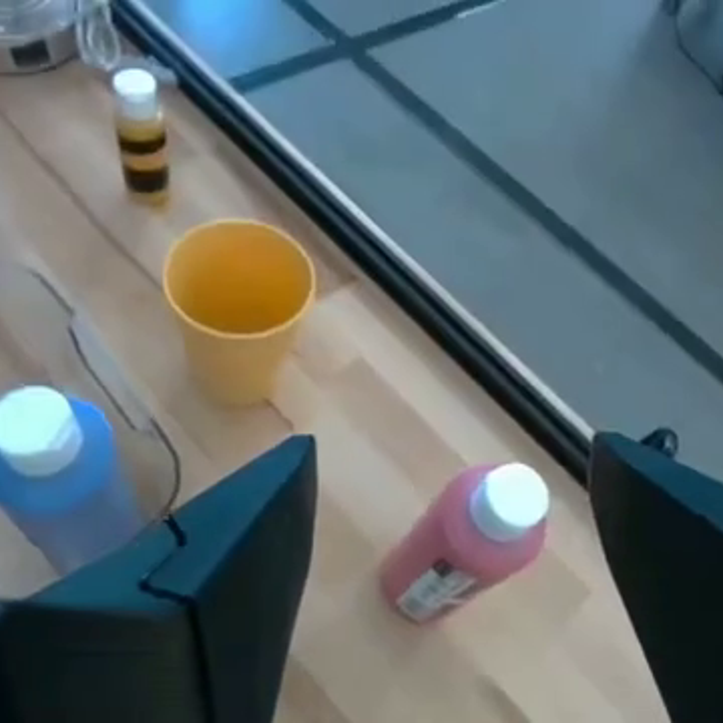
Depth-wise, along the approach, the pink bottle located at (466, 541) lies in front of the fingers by 0.13 meters.
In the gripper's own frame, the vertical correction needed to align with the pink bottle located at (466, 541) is 0.11 meters down.
